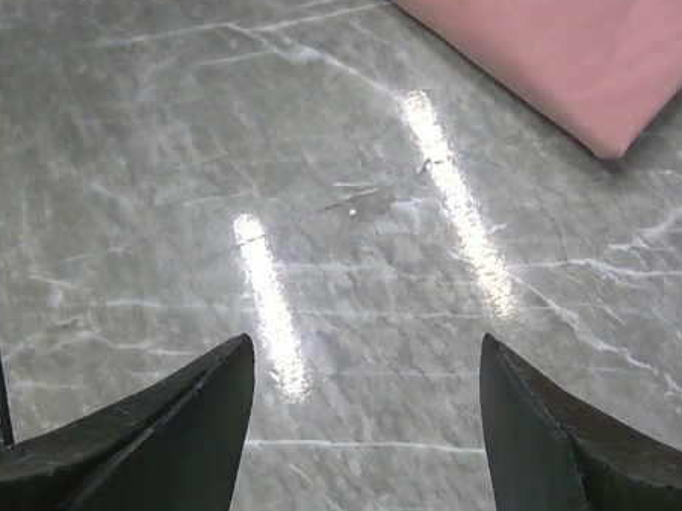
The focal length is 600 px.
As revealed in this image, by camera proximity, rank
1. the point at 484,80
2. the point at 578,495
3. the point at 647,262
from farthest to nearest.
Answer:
the point at 484,80
the point at 647,262
the point at 578,495

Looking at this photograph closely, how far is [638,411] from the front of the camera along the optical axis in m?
0.30

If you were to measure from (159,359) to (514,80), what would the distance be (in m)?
0.28

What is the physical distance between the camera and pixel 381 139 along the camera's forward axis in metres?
0.38

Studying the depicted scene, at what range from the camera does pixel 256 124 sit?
0.41 meters

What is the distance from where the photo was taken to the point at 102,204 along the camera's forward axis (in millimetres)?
420

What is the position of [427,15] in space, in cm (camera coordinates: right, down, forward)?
(5.5, -15.2, 38.0)

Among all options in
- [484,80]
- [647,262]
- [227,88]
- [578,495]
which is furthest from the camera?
[227,88]

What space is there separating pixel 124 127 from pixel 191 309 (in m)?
0.15

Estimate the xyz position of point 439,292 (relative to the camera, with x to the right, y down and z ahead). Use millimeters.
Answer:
(58, 22, 345)

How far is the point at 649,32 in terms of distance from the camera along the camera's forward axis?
0.32 metres

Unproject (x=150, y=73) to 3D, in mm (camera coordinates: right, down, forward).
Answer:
(-136, -130, 441)

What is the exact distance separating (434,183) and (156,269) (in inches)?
7.38

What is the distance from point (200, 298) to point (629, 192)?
26.7cm

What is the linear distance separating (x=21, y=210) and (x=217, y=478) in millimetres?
384

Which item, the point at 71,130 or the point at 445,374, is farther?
the point at 71,130

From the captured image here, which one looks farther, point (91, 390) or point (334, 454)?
point (91, 390)

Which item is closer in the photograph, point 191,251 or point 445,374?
point 445,374

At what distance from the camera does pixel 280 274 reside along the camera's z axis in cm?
37.3

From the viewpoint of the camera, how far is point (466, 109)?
37.2cm

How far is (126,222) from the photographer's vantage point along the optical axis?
411 mm

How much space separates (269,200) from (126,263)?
10.5cm

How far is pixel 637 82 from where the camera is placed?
315mm
